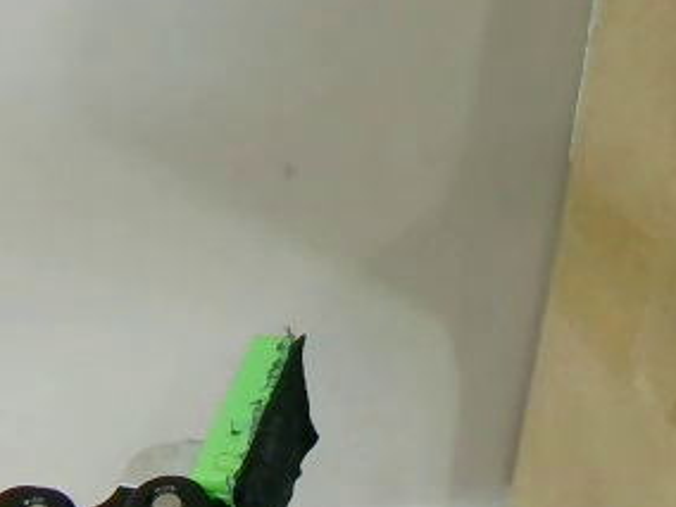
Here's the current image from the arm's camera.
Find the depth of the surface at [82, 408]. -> 10.9 inches
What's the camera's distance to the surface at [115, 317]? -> 10.5 inches
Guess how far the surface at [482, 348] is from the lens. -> 12.0 inches
